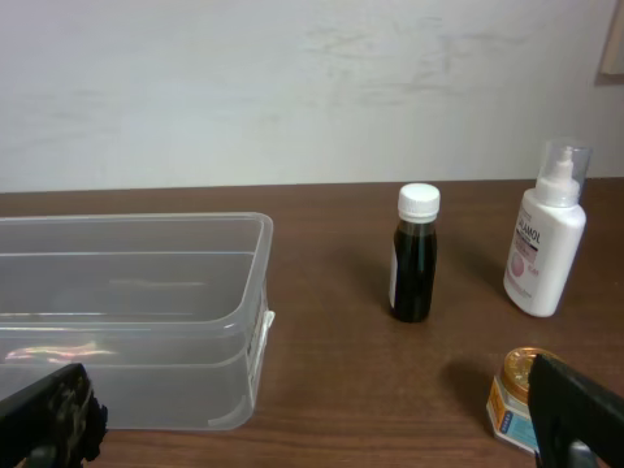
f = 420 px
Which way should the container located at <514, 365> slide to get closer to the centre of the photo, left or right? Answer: Left.
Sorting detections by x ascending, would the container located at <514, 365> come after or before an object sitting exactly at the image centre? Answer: After.
